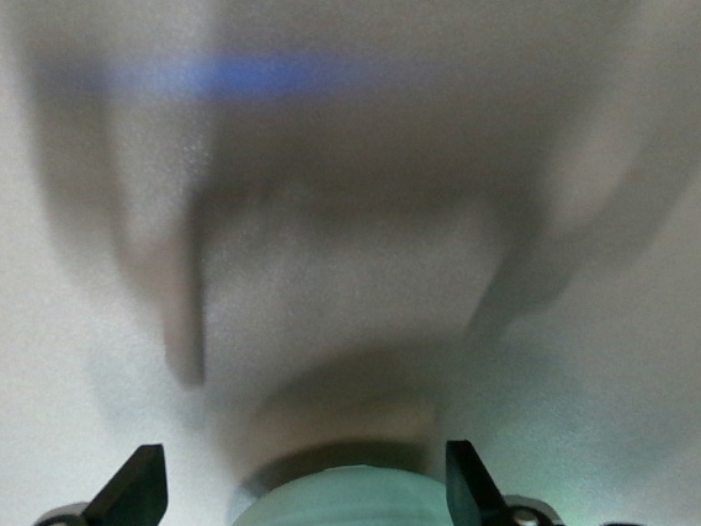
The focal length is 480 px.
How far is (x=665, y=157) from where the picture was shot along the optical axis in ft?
0.40

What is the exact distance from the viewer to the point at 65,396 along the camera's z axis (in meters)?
0.16

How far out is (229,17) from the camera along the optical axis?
94 millimetres

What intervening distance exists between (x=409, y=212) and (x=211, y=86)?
56mm

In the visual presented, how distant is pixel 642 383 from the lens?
7.04 inches

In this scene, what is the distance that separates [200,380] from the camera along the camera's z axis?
0.521 feet

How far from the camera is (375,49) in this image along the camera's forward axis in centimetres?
10.0

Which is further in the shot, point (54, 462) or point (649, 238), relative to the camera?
point (54, 462)

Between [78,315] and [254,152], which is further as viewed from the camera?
[78,315]

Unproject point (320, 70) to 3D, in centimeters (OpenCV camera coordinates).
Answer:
(-0.6, -4.1, 10.1)

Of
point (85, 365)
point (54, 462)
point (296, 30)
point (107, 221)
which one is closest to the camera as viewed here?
point (296, 30)

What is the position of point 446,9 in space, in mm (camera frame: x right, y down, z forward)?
(19, -51, 96)

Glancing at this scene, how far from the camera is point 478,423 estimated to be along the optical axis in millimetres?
187

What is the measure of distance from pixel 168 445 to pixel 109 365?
48 mm

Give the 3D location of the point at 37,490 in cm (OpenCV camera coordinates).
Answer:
(-13.2, 9.6, 19.4)

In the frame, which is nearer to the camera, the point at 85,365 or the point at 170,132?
the point at 170,132

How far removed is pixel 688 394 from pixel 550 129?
0.453 feet

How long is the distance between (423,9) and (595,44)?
0.04 m

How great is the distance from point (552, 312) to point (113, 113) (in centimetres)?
13.4

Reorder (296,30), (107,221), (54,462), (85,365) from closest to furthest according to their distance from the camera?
(296,30), (107,221), (85,365), (54,462)

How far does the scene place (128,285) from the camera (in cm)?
13.2

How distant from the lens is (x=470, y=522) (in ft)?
0.40

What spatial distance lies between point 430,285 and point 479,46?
0.07 m
